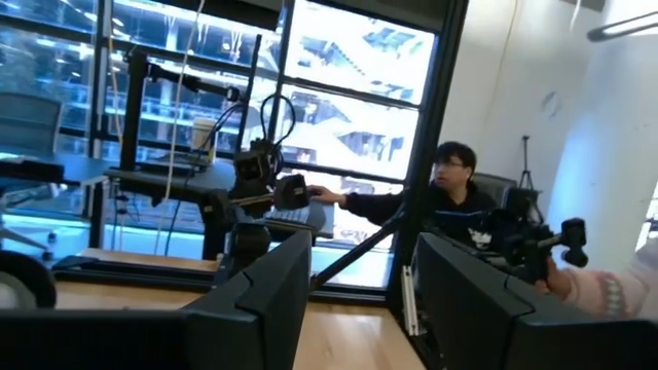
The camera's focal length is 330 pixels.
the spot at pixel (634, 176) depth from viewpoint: 9.1 feet
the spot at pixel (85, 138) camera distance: 10.5 feet
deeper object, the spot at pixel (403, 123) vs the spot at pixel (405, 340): the spot at pixel (403, 123)
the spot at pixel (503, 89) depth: 11.2 feet
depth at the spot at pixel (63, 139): 10.4 feet
